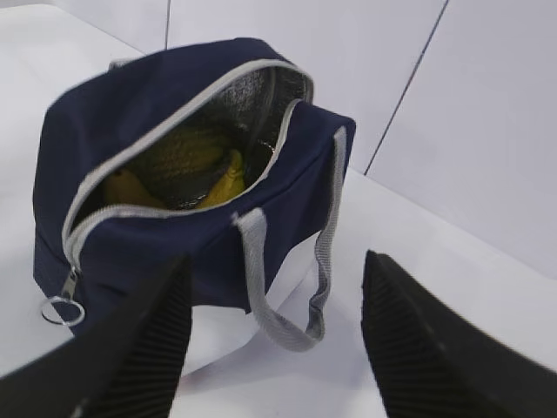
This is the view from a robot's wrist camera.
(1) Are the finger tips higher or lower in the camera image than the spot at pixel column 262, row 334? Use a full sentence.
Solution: The finger tips are higher in the camera image.
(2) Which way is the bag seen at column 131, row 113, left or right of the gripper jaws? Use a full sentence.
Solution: Measured against the claw, the bag seen at column 131, row 113 lies left.
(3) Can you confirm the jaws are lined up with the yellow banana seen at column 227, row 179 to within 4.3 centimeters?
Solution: no
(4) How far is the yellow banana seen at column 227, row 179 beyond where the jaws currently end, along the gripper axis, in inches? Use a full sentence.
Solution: The fingertips would draw even with the yellow banana seen at column 227, row 179 after a forward move of 12.2 inches.
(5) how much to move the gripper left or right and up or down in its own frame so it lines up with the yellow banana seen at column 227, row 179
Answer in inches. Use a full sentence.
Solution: The in-plane displacement from the gripper axis to the yellow banana seen at column 227, row 179 amounts to 1.8 inches to the left and 3.8 inches down.
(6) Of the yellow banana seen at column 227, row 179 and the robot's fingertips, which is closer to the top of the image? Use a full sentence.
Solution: The yellow banana seen at column 227, row 179 is closer to the top edge than the robot's fingertips.
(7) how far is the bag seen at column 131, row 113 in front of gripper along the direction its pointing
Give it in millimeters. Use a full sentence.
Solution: The forward distance from the fingertips along the approach axis to the bag seen at column 131, row 113 is 170 millimeters.
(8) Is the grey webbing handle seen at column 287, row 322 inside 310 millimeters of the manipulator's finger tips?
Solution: yes
